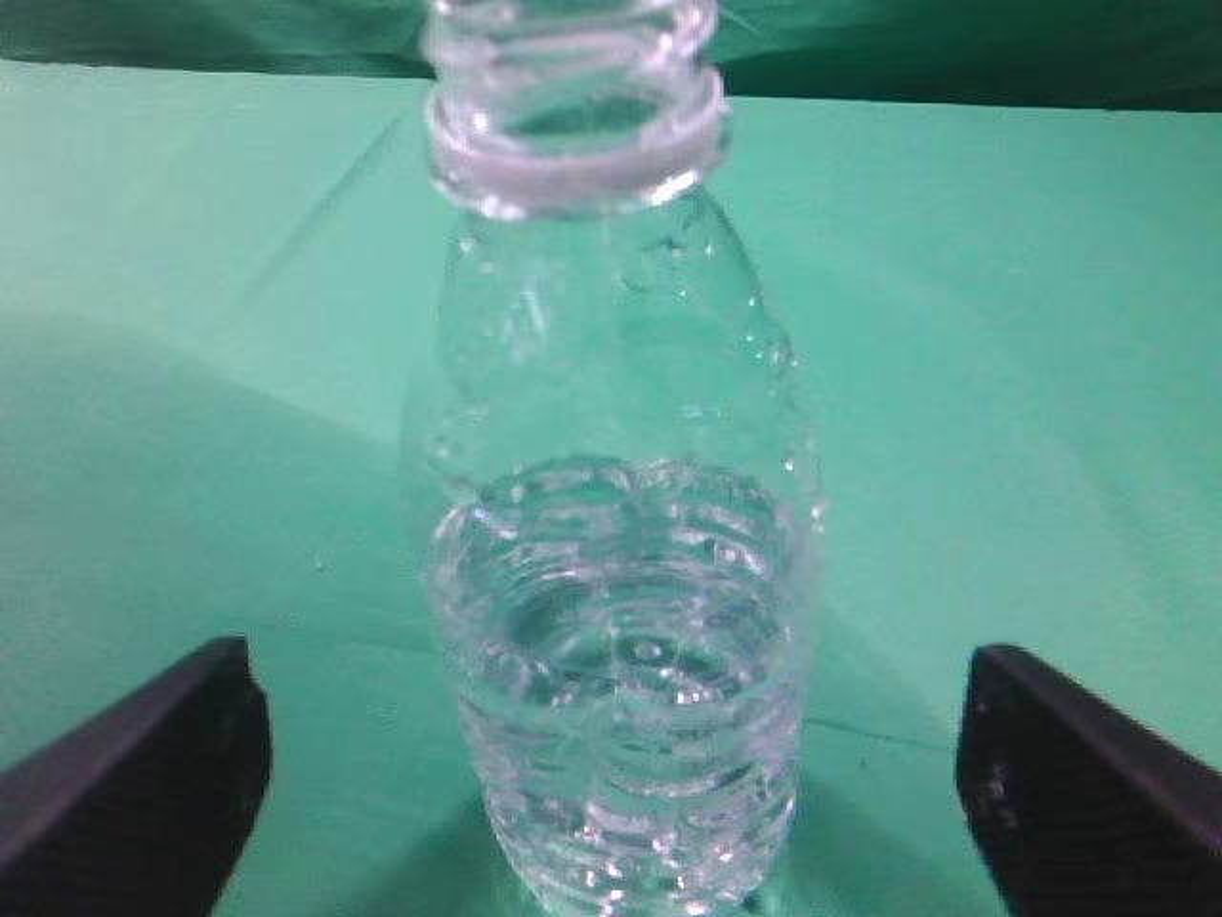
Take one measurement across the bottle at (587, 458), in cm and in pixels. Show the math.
Physical span: about 13.0 cm
Edges: (405, 458), (816, 458)
Apparent span = 816 - 405 = 411 px
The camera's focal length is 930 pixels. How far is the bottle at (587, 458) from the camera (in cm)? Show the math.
Distance = focal length * physical span / apparent span = 930 * 13.0 / 411 = 29.4 cm
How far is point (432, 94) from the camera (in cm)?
50.9
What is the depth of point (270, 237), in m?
0.413
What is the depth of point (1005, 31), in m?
0.452
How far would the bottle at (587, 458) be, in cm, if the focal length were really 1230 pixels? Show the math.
Distance = focal length * physical span / apparent span = 1230 * 13.0 / 411 = 38.9 cm
